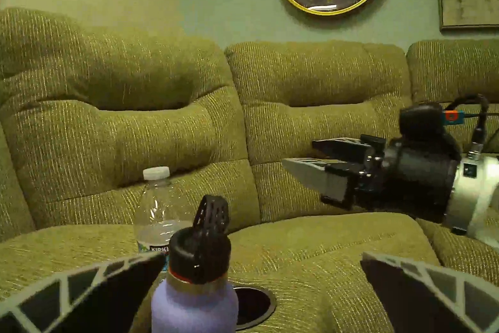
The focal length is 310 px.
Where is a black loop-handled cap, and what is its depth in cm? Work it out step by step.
Pixel: (199, 247)
Endpoints: (171, 238), (229, 240)
Apparent span = sqrt((229 - 171)^2 + (240 - 238)^2) = 58 px
Actual span ≈ 4.3 cm
Depth = focal length * actual span / apparent span = 310 * 4.3 / 58 = 23.0 cm
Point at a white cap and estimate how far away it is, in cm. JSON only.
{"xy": [159, 173], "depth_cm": 32.3}
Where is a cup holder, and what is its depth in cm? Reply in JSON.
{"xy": [255, 302], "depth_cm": 42.7}
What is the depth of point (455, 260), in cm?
64.0
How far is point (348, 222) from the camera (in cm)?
91.6
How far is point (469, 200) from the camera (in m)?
0.260
